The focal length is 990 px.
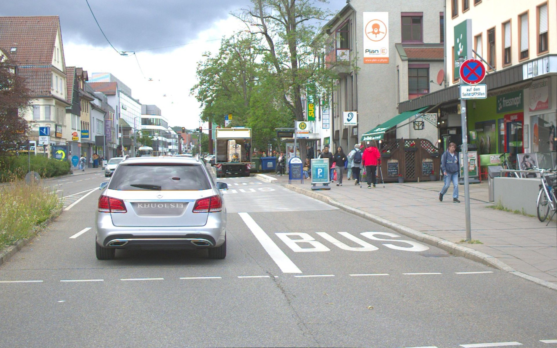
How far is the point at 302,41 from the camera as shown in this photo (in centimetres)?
5906

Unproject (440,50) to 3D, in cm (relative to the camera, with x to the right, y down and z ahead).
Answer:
(963, -697, 5829)

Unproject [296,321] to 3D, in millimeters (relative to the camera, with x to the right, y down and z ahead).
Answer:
(176, 1367, 9073)

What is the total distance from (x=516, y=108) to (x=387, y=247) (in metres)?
22.9

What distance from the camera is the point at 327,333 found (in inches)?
334

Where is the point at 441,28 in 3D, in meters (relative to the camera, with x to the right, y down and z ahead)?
(9.76, -8.37, 59.06)

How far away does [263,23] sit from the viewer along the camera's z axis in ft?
194

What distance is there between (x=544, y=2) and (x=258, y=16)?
25.6m

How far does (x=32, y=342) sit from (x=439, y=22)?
53.5m

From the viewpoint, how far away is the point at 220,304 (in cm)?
991

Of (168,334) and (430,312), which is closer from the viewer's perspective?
(168,334)

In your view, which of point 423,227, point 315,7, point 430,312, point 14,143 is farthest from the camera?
point 14,143

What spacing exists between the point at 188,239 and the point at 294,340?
16.3ft

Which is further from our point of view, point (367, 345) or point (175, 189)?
point (175, 189)

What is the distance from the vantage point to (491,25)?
41636mm

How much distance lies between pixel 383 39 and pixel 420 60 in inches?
110

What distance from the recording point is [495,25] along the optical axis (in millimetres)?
41045

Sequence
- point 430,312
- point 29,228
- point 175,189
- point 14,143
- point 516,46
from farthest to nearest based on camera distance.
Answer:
point 14,143
point 516,46
point 29,228
point 175,189
point 430,312

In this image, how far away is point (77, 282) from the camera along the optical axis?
11489 mm

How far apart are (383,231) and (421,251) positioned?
408 centimetres

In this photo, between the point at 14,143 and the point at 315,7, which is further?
the point at 14,143

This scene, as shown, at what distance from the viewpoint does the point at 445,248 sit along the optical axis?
635 inches

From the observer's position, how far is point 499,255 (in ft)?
46.1
